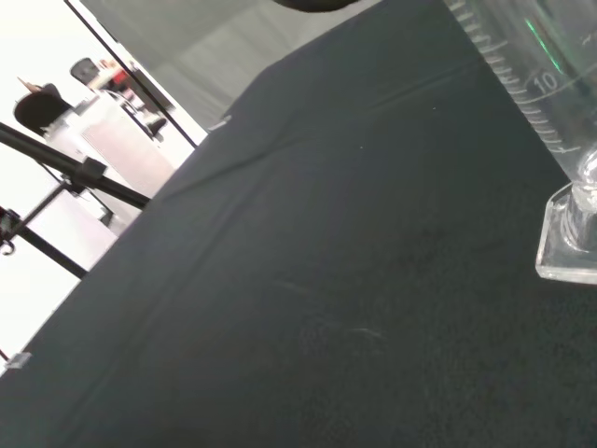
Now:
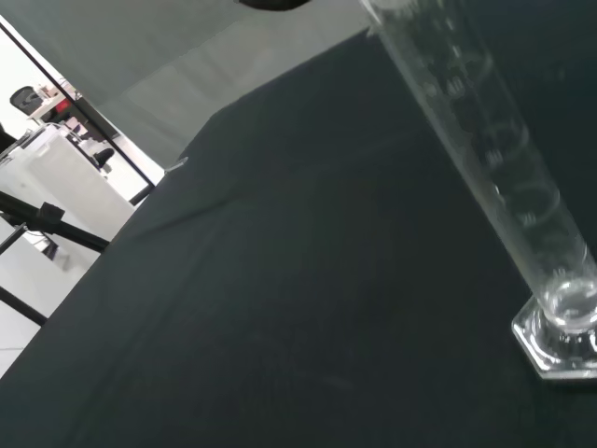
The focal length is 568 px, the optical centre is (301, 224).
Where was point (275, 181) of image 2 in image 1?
[318, 132]
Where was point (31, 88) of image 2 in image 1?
[90, 59]
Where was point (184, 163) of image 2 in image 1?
[227, 121]
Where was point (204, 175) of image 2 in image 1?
[247, 130]
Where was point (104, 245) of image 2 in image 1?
[145, 201]
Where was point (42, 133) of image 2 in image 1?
[97, 100]
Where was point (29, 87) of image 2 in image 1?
[88, 58]
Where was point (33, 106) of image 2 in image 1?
[90, 77]
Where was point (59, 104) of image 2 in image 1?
[116, 75]
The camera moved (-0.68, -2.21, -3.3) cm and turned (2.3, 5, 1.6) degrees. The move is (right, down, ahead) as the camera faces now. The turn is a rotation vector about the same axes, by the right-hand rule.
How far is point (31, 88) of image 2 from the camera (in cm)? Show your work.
Match in image 1: (90, 59)
Lens distortion: small
With the camera's turn undone = (90, 59) rotated by (-2.3, -5, -1.6) degrees = (30, 85)
Shift in y = 85 - 88 = -3 px, too small to triangulate
Depth: about 662.0 cm
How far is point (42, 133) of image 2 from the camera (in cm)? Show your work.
Match in image 1: (97, 100)
Lens distortion: small
With the camera's turn undone = (97, 100) rotated by (-2.3, -5, -1.6) degrees = (38, 126)
Shift in y = 126 - 133 = -7 px, too small to triangulate
Depth: about 267.0 cm
